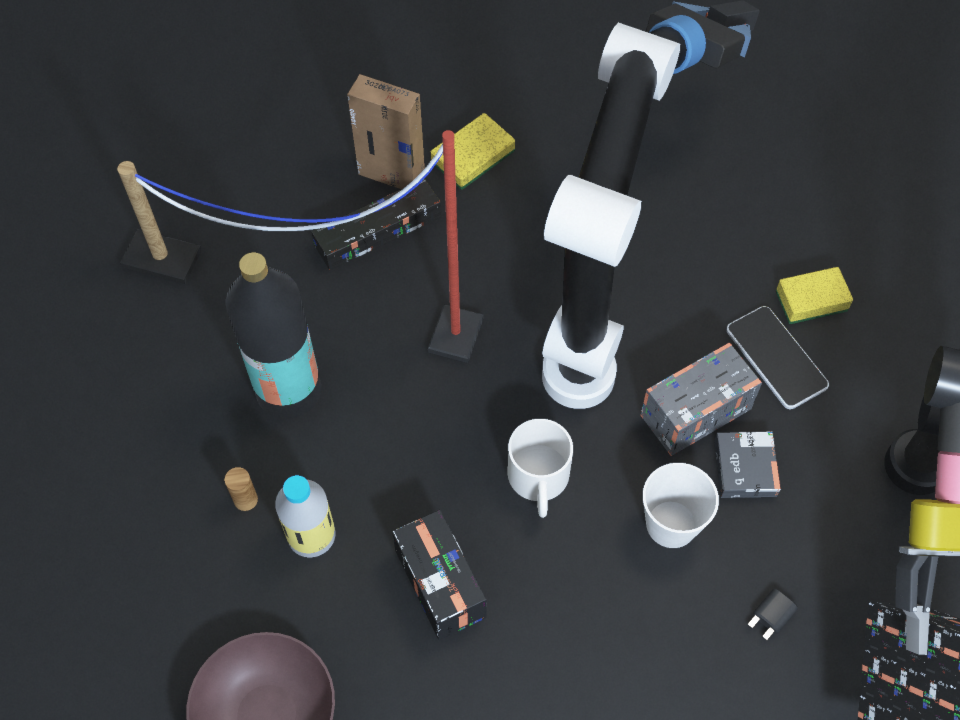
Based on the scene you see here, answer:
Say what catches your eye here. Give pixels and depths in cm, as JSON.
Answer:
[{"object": "bottle", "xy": [273, 338], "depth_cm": 154.8}, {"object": "cylinder", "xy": [241, 489], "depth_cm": 161.4}]

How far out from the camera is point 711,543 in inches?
64.95

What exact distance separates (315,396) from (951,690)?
861 mm

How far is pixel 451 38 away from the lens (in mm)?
2047

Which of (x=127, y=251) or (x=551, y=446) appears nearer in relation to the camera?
(x=551, y=446)

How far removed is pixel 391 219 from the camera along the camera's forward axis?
183.9cm

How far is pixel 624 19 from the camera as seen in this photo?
2.065 metres

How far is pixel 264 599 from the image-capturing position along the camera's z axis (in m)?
1.617

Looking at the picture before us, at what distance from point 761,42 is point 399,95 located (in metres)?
0.630

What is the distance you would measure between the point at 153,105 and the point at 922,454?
47.73 inches

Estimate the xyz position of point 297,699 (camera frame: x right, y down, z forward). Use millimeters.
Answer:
(-216, 402, 1553)

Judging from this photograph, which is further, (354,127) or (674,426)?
(354,127)

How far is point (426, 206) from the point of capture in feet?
6.067

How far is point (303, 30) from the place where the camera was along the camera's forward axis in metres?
2.056

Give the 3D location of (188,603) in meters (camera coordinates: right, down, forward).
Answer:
(-0.359, 0.300, 1.614)

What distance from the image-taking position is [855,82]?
2003mm

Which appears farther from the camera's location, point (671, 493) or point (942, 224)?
point (942, 224)

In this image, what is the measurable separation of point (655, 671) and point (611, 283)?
470mm
